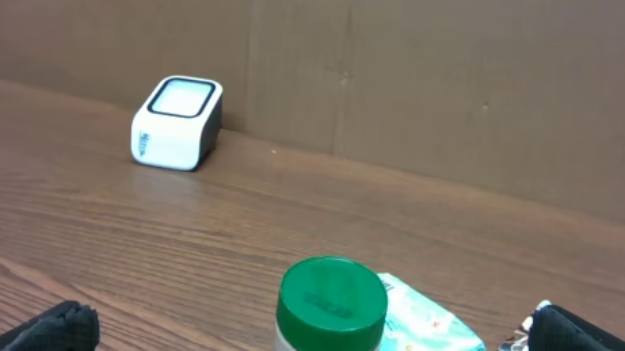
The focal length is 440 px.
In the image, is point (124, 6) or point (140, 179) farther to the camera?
point (124, 6)

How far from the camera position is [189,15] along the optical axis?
0.66m

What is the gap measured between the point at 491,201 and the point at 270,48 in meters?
0.37

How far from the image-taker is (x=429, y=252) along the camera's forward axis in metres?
0.45

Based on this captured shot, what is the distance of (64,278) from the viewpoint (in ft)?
1.20

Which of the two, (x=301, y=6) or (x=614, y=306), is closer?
(x=614, y=306)

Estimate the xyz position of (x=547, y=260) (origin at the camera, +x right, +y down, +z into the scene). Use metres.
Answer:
(0.249, 0.091, 0.462)

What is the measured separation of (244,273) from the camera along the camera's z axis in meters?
0.40

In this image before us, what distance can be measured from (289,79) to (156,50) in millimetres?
232

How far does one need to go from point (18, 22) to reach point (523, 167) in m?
0.87

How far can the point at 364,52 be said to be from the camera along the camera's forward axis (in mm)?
591

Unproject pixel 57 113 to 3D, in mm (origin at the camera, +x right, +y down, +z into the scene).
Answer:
(-400, -98, 693)

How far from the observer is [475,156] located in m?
0.60

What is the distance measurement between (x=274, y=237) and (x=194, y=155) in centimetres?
17.2

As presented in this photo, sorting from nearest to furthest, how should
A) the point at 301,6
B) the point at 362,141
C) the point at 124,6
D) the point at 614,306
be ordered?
the point at 614,306 → the point at 301,6 → the point at 362,141 → the point at 124,6

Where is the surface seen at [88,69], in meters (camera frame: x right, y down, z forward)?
(-0.389, -0.184, 0.766)

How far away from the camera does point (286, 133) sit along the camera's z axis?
2.231 feet

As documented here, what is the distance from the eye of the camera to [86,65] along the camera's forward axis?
2.507 feet

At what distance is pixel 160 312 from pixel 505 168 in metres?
0.47

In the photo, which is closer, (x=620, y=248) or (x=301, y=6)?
(x=620, y=248)

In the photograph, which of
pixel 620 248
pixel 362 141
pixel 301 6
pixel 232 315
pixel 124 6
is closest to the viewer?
pixel 232 315

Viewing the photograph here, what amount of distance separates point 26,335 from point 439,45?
56.1cm

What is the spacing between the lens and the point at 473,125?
0.58 meters
